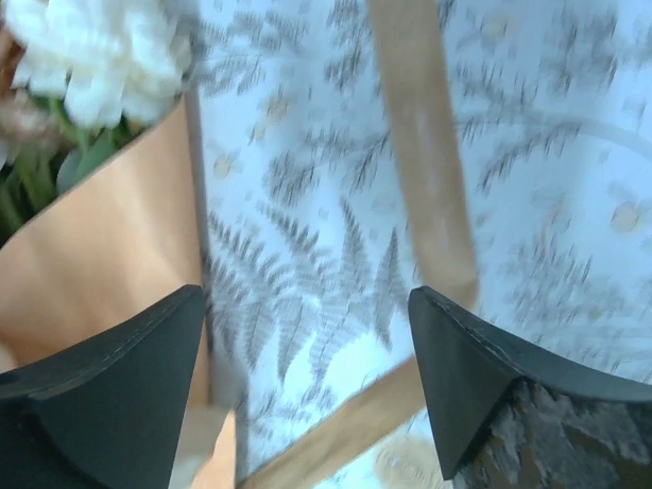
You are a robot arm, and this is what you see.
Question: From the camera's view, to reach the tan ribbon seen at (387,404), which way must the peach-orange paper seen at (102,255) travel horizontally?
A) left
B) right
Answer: B

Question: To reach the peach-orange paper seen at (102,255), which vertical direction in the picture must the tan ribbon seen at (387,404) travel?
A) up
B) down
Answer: A

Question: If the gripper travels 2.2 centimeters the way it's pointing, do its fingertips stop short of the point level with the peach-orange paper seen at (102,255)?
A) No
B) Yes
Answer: B

